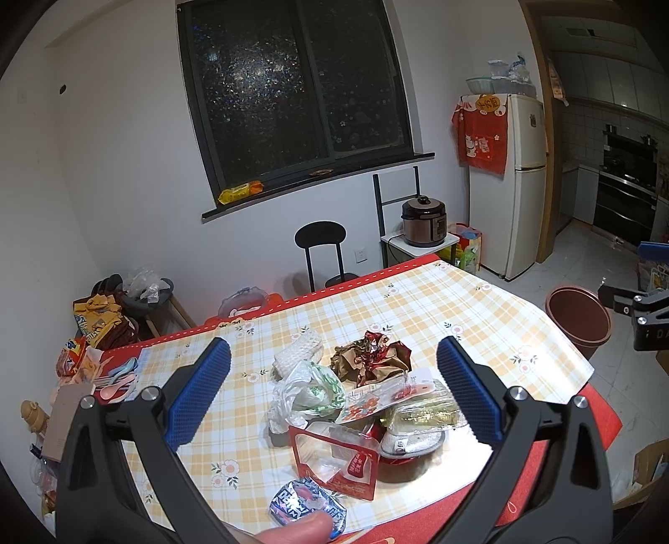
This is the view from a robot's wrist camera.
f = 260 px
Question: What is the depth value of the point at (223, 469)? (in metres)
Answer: Around 0.330 metres

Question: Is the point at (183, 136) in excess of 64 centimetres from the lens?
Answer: Yes

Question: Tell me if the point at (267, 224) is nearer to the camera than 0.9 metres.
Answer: No

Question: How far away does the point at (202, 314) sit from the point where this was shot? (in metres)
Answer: Around 1.418 metres

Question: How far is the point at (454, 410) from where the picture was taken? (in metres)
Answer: Around 0.291 metres

